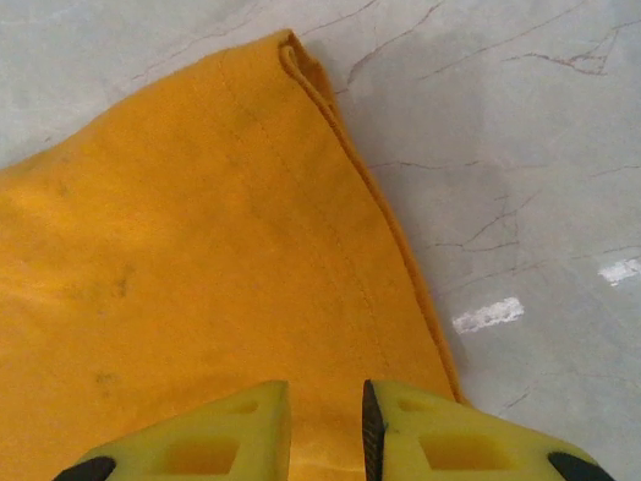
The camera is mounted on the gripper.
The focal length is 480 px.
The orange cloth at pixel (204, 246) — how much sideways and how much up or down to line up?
3.3 cm left and 0.8 cm up, then it's aligned.
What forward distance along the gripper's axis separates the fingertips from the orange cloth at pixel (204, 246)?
Approximately 4.8 cm.
